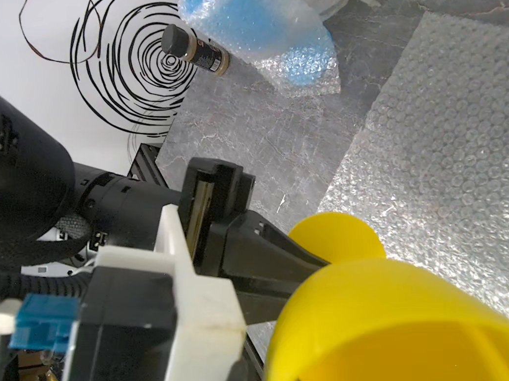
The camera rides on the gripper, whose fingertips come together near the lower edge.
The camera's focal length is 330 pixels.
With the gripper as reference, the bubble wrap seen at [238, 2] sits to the left.
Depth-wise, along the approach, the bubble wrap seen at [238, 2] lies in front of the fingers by 27.2 centimetres.
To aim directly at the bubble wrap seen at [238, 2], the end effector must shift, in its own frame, up.
